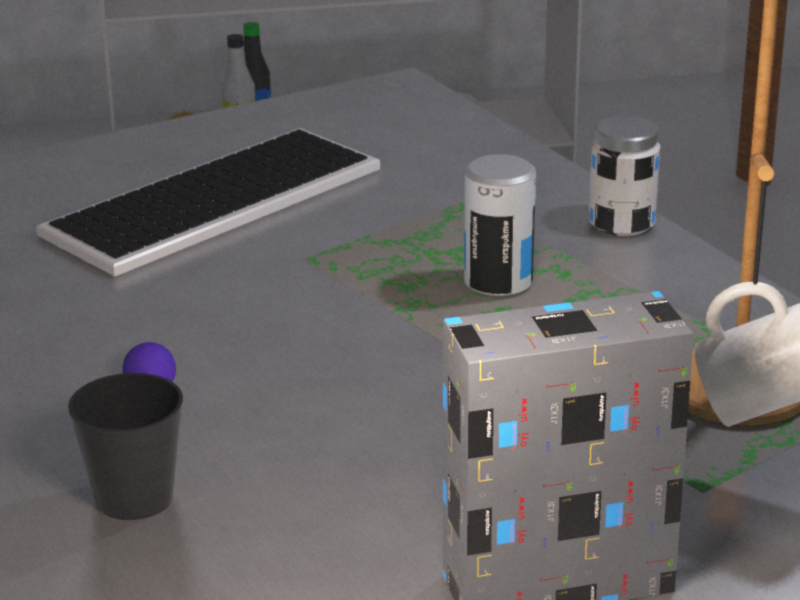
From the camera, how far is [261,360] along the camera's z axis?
1633 mm

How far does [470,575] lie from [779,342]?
30.1 centimetres

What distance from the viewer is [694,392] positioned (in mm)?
1549

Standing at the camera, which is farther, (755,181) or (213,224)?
(213,224)

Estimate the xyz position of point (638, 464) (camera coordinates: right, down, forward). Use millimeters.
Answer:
(165, 114, 1267)

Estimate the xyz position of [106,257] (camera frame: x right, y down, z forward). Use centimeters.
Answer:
(-28.6, -4.1, 178.7)

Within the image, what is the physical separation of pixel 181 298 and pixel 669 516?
616 millimetres

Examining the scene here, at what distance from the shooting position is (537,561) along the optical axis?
1.28 meters

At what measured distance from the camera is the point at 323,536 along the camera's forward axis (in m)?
1.39

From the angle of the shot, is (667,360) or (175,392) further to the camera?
(175,392)

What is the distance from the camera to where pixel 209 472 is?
1474 mm

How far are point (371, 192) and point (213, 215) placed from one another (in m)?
0.18

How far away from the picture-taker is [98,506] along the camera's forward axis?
1.43 m

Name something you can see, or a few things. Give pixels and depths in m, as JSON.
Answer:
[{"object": "cup", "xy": [129, 456], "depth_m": 1.378}, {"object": "mug", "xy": [750, 358], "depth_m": 1.381}]

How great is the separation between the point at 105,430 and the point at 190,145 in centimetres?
75.2

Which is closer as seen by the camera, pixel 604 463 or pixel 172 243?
pixel 604 463

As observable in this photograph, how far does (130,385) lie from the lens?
1.44m

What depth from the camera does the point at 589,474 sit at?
1260 millimetres
